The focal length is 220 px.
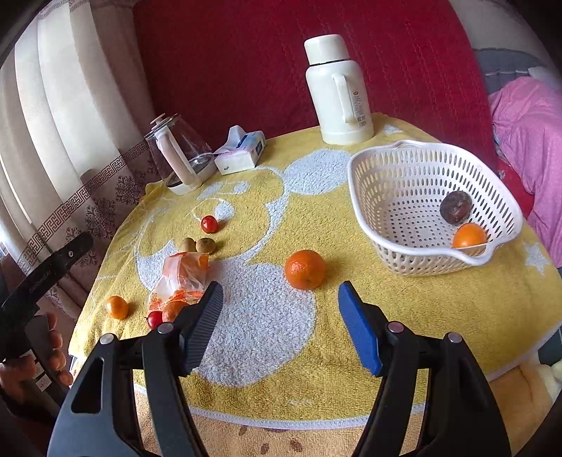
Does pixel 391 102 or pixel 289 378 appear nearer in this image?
pixel 289 378

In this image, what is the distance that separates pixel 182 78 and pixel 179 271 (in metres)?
1.097

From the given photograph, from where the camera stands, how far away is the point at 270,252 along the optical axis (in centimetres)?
26.5

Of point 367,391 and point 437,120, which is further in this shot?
point 437,120

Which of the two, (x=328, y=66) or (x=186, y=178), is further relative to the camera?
(x=186, y=178)

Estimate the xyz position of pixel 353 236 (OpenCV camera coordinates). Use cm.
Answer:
(8.7, 0.6, 24.0)

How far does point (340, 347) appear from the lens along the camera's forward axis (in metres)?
0.155

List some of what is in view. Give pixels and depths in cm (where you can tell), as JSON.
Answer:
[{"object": "small orange", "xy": [469, 235]}, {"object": "yellow towel", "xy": [317, 196], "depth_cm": 31.6}, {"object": "dark passion fruit", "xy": [455, 206], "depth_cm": 17.7}, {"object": "white perforated basket", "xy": [397, 155], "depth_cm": 22.2}, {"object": "pink blanket", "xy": [527, 140]}, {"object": "loose mandarin", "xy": [305, 270], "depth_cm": 19.0}]

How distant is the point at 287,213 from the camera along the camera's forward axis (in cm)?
31.0

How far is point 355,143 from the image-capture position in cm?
41.0

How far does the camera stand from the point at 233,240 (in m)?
0.305

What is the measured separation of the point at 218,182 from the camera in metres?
0.476

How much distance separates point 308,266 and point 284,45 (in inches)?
38.78

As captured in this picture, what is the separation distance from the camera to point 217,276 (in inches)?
10.40

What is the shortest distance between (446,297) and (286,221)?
22.1cm

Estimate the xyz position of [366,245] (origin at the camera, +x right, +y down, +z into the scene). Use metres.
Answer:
(0.097, 0.017, 0.223)

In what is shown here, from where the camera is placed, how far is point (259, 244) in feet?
0.930

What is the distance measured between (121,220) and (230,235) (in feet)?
2.379
